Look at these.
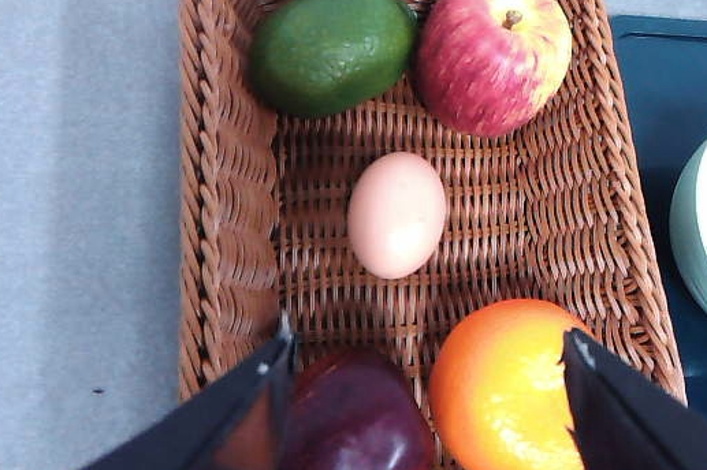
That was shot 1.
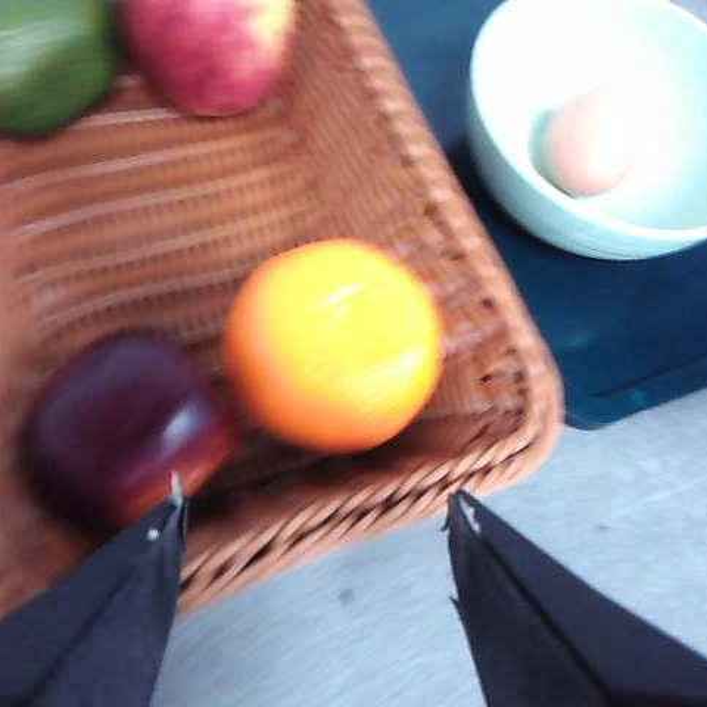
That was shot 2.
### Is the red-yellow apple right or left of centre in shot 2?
left

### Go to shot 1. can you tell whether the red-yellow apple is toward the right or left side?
right

